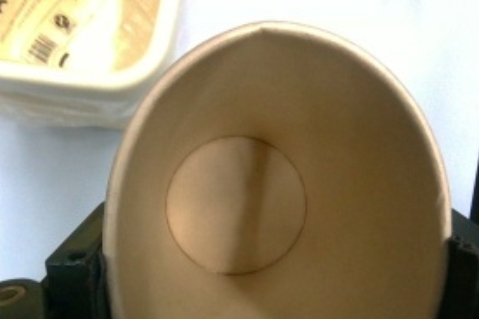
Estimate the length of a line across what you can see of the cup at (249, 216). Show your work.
Real size ≈ 6.3 cm
Endpoints: (106, 216), (448, 216)
Apparent size = 448 − 106 = 342 px
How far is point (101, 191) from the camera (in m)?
0.316
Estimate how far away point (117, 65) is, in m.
0.306
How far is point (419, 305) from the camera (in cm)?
7.5
